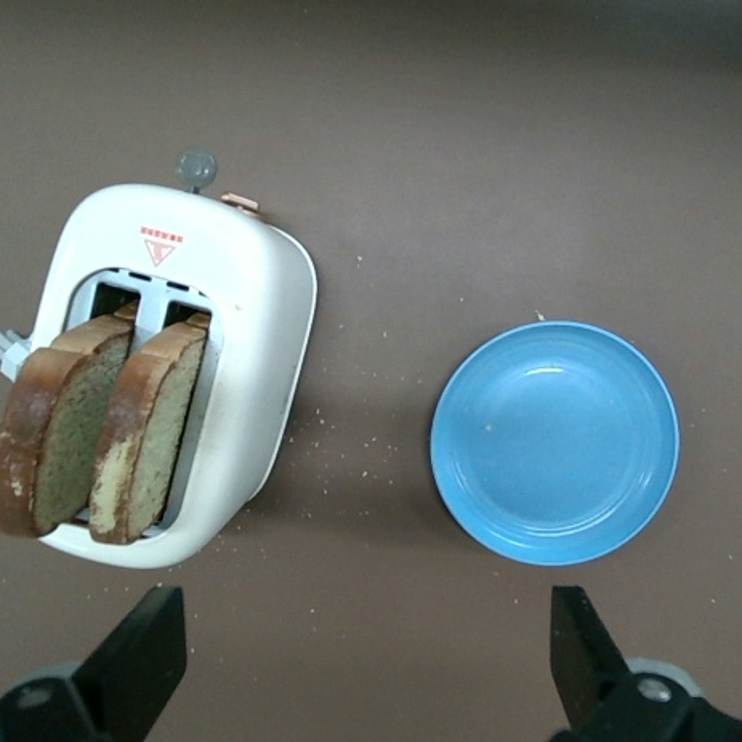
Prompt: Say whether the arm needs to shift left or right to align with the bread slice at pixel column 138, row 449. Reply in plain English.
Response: Relative to the end effector, the bread slice at pixel column 138, row 449 falls on the left.

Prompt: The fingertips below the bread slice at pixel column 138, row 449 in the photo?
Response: Yes.

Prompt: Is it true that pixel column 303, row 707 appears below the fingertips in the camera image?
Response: Yes.

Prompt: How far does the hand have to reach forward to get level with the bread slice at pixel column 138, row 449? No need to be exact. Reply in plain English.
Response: Looking down the gripper's axis, the fingertips are behind the bread slice at pixel column 138, row 449 by 11 cm.

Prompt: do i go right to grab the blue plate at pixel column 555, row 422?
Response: yes

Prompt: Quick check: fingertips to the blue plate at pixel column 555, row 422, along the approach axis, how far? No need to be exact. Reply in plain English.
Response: The approach-axis offset between the TCP and the blue plate at pixel column 555, row 422 is 34 cm.

